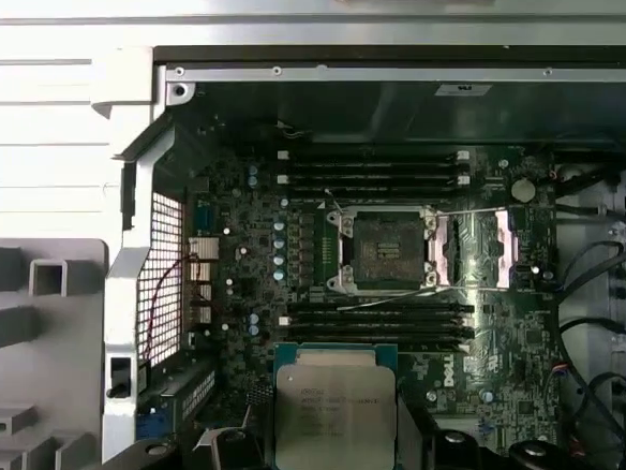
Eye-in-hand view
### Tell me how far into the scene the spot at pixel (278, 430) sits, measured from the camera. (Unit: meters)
About 0.151 m.

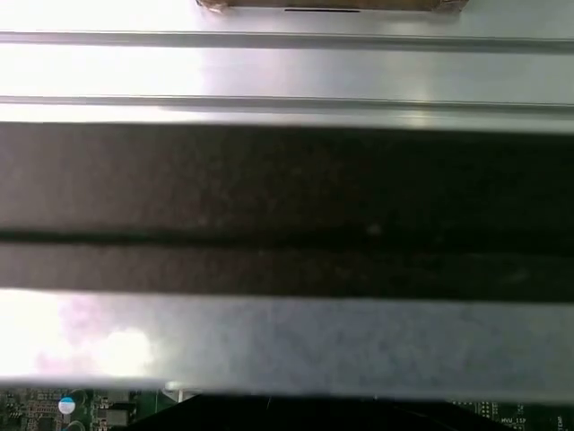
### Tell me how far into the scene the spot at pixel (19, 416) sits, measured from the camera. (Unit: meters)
About 0.167 m.

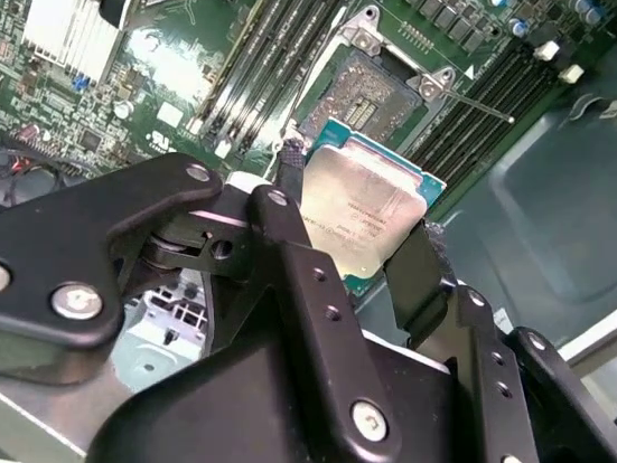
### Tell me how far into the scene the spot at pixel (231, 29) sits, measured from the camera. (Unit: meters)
About 0.248 m.

